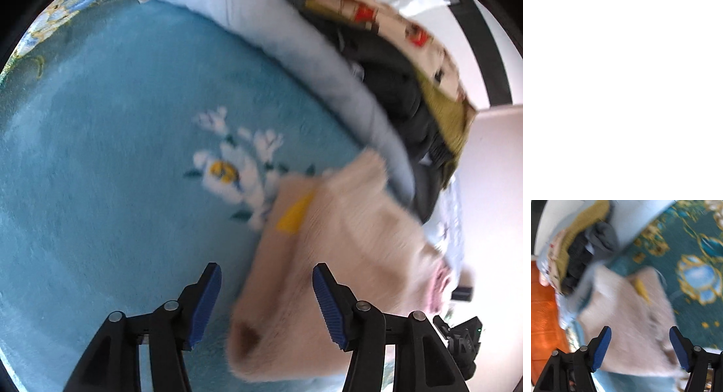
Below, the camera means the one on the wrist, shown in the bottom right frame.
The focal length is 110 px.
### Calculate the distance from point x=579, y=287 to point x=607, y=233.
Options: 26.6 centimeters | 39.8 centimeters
26.6 centimeters

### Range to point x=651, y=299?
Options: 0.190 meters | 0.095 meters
0.190 meters

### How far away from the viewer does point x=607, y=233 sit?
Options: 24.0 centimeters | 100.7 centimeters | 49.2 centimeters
24.0 centimeters

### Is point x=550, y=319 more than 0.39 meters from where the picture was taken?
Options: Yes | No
Yes

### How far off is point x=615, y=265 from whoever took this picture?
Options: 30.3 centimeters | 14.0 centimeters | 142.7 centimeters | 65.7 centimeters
30.3 centimeters

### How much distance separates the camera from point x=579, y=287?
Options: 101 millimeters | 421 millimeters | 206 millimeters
421 millimeters

